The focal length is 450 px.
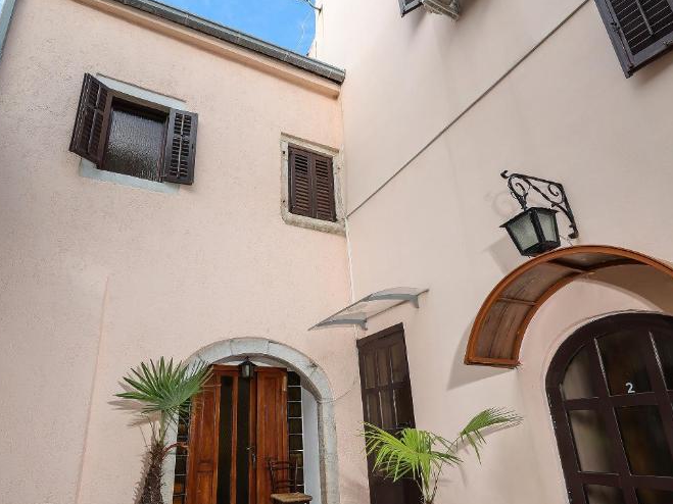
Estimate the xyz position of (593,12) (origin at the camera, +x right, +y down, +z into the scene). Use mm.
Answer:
(2213, -2059, 4219)

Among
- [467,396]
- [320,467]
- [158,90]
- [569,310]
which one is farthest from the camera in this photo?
[158,90]

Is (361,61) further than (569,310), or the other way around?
(361,61)

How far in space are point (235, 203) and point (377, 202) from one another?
2.08m

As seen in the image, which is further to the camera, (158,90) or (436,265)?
(158,90)

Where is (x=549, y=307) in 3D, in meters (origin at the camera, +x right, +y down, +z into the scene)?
(1.85, 0.50, 4.05)

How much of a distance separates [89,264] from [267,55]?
15.5 ft

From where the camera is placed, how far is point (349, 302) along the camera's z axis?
6.88 meters

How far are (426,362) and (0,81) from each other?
20.6ft

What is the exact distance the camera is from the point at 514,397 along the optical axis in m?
4.09

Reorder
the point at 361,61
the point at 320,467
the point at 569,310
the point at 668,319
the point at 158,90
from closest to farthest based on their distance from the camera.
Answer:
the point at 668,319
the point at 569,310
the point at 320,467
the point at 158,90
the point at 361,61

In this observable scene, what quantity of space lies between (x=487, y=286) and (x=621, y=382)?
4.61 ft

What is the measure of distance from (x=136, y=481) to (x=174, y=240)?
2.92 m

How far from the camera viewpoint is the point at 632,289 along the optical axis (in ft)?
11.4

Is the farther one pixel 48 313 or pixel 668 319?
pixel 48 313

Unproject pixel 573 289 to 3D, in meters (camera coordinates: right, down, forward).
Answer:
(1.96, 0.32, 3.89)

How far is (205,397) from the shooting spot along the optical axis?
6866 millimetres

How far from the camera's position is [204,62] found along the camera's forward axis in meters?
7.42

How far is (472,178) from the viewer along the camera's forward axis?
16.6ft

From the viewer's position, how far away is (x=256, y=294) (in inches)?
243

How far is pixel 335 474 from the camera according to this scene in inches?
225

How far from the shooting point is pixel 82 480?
14.5ft

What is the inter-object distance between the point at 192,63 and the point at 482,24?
437 centimetres
